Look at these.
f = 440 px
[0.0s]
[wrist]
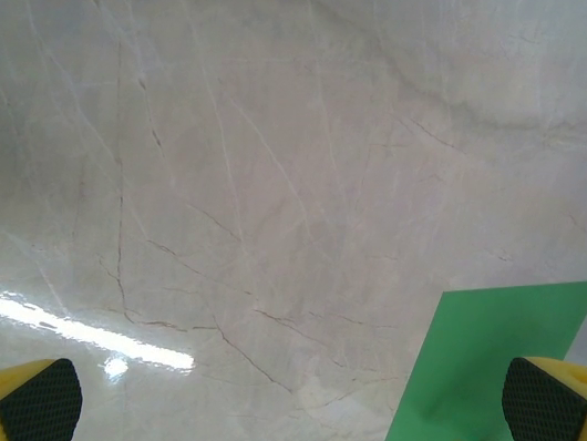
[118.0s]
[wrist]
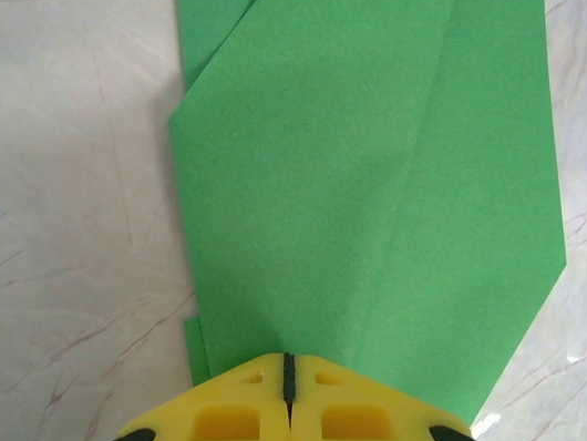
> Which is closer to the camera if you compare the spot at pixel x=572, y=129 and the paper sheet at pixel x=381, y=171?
the paper sheet at pixel x=381, y=171
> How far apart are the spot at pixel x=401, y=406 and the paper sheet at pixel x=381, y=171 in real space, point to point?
5.2 centimetres
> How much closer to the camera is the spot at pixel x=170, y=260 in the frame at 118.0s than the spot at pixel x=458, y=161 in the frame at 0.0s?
11.4 centimetres
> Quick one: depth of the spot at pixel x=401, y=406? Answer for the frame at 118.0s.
6.9 centimetres
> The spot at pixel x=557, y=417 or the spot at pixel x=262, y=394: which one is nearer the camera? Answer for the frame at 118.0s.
the spot at pixel x=262, y=394
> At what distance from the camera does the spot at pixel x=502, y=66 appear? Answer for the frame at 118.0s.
11.3 centimetres
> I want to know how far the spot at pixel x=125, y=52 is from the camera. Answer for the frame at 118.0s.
7.9 centimetres
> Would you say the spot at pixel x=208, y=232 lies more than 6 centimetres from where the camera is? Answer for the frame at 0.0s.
yes
